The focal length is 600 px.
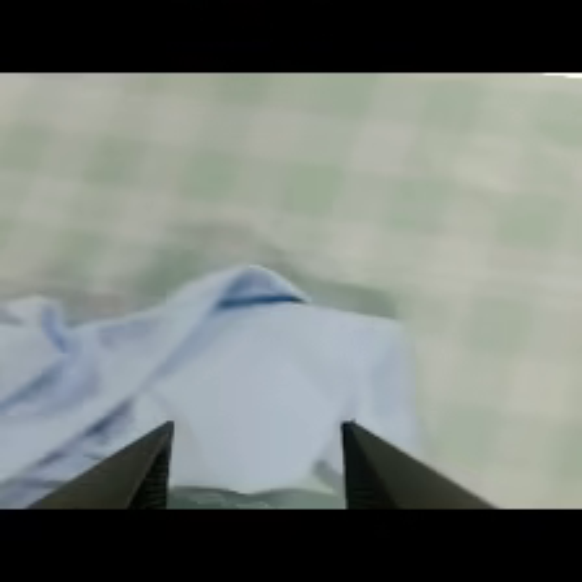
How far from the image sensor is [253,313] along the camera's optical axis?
42.8 centimetres

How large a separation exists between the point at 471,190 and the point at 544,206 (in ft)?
0.161

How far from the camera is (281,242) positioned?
43.4cm

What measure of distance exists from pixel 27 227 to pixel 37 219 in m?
0.010

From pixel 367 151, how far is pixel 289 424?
0.205m

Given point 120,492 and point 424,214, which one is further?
point 424,214

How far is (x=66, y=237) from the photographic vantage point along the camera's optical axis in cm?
45.9

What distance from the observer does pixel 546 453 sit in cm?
39.2

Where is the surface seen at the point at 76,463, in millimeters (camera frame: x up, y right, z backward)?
(-99, -125, -425)

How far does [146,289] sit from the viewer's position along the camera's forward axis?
44.2 centimetres

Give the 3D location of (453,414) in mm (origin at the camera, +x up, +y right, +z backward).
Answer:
(-61, 135, -401)

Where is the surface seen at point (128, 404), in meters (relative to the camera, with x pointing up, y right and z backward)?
(-0.057, -0.089, -0.427)

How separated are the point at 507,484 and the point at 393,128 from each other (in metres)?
0.260

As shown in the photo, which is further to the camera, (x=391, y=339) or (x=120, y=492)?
(x=391, y=339)

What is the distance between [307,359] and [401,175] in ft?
0.489

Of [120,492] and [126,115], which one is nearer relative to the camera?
[120,492]

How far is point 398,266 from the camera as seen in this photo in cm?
41.9

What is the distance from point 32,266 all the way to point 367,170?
10.33 inches

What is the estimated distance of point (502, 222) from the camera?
0.414 m

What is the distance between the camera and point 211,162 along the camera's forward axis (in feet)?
1.483

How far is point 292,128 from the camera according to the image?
0.446 meters
